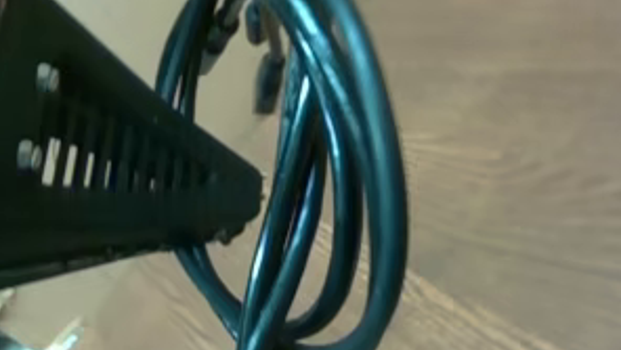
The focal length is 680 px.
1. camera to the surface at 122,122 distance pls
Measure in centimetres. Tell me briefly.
The surface at 122,122 has a depth from the camera of 17.0 centimetres.
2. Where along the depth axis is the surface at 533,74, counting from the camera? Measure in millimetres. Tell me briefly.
From the lens, the surface at 533,74 is about 609 millimetres away.
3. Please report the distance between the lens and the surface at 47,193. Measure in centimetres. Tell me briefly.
Looking through the camera, the surface at 47,193 is about 14.4 centimetres away.
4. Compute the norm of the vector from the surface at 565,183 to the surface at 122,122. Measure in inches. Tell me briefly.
Measured point to point, the surface at 565,183 and the surface at 122,122 are 15.5 inches apart.
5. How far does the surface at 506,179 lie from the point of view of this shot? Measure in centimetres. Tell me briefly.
In this image, the depth of the surface at 506,179 is roughly 53.9 centimetres.
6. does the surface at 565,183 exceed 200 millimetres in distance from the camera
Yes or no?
Yes
